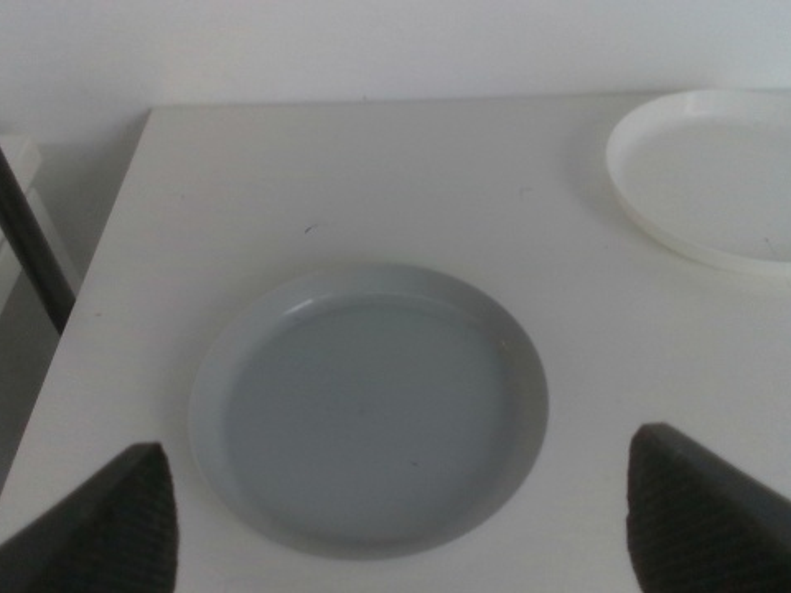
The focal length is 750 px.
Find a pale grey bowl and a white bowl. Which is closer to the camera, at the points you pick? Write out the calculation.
Pale grey bowl: at (369, 409), depth ≈ 41.1 cm
White bowl: at (755, 178), depth ≈ 53.3 cm
Comparison: 41.1 < 53.3
Answer: pale grey bowl
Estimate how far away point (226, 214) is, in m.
0.532
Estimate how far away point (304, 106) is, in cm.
62.1
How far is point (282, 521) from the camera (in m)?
0.368
